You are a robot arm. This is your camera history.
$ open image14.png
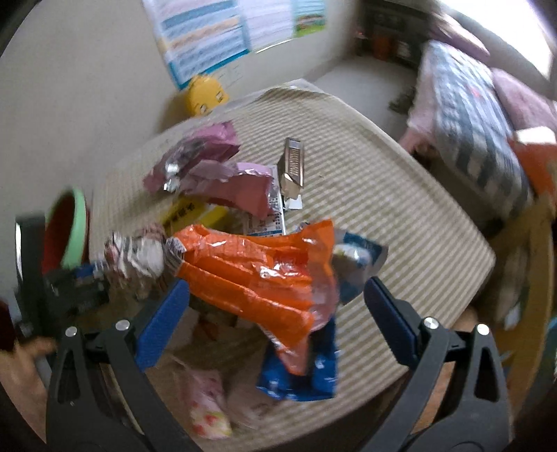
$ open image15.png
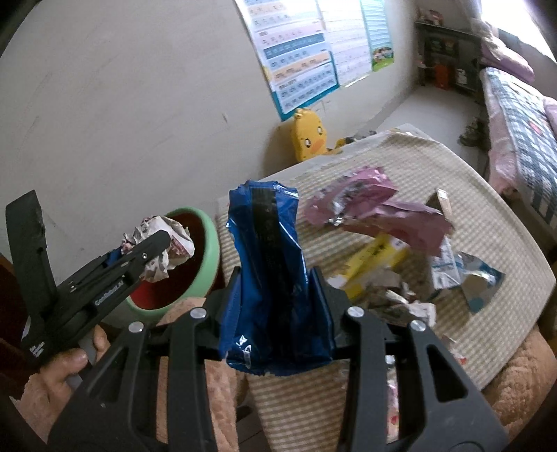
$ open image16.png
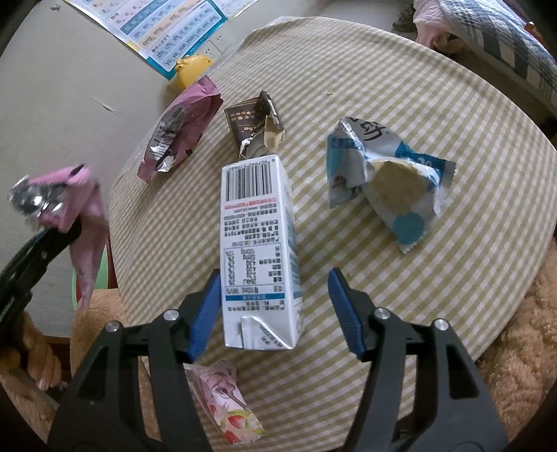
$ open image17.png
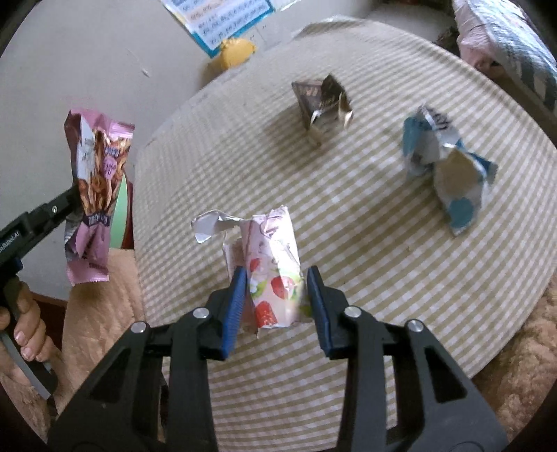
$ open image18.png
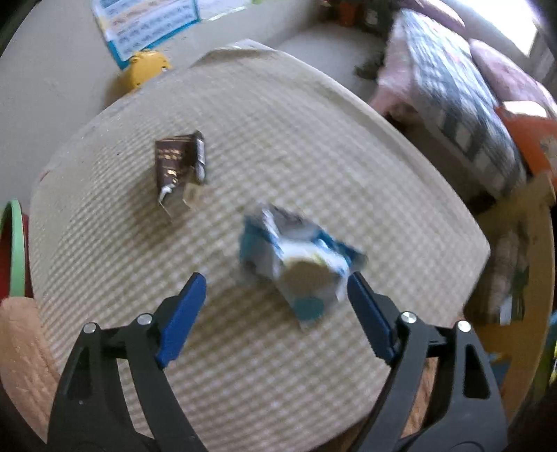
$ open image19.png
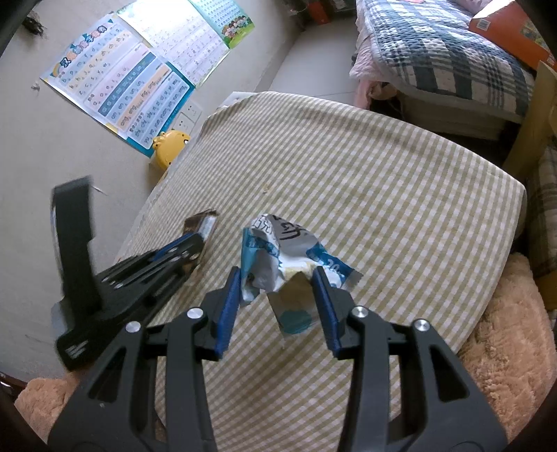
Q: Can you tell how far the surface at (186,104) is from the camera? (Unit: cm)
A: around 75.7 centimetres
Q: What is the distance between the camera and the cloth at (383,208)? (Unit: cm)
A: around 17.3 centimetres
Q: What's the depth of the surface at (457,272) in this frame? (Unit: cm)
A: around 12.0 centimetres
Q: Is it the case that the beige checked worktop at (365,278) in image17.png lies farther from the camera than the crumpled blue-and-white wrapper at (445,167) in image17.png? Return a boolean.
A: true
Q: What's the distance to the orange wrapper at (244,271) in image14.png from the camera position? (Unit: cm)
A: around 12.1 centimetres
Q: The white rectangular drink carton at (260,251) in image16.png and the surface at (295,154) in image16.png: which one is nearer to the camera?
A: the white rectangular drink carton at (260,251) in image16.png
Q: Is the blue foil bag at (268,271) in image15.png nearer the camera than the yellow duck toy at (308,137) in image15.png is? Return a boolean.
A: true
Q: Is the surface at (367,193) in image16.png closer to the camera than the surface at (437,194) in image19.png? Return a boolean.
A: true
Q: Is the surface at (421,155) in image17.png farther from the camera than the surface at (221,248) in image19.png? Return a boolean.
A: false
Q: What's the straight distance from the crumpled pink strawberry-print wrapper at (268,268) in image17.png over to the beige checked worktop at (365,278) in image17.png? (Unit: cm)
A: around 7.1 centimetres
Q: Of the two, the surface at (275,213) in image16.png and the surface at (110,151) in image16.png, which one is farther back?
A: the surface at (110,151) in image16.png
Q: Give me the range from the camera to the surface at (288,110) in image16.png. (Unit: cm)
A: around 19.7 centimetres
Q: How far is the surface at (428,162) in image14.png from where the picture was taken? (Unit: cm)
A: around 31.8 centimetres
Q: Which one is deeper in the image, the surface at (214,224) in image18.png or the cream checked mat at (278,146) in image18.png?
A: the cream checked mat at (278,146) in image18.png
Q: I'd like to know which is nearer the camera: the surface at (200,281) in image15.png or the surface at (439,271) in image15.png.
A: the surface at (439,271) in image15.png
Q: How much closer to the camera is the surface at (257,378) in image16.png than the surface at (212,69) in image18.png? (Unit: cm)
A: 12.4 centimetres
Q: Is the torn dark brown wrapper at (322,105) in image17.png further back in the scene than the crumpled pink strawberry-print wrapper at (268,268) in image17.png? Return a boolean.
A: true
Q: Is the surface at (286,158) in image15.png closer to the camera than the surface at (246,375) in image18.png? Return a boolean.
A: false
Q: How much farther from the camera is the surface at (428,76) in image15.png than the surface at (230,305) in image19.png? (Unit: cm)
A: 132.3 centimetres
